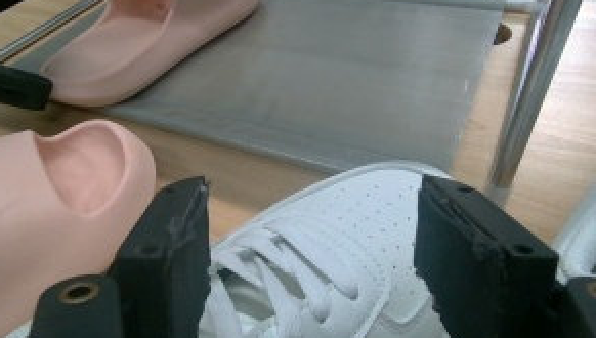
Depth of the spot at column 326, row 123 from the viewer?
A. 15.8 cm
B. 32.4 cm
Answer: B
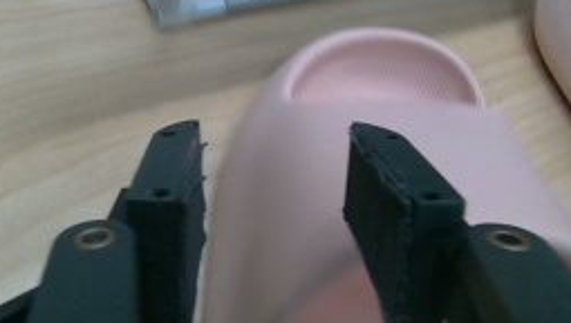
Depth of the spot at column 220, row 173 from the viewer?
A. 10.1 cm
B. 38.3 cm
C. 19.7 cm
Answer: C
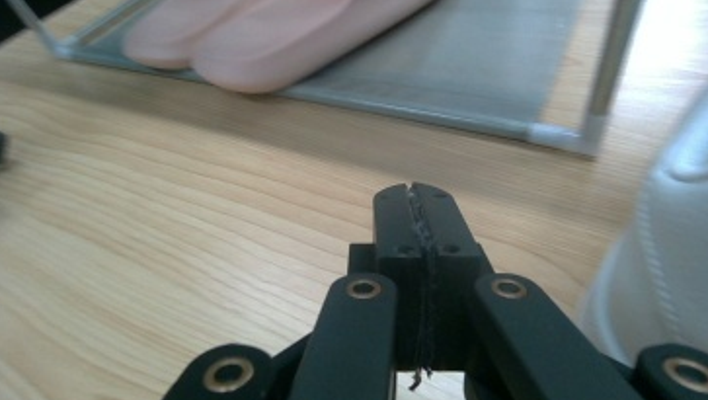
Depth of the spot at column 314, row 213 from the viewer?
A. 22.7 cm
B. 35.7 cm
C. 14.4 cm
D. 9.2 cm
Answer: A
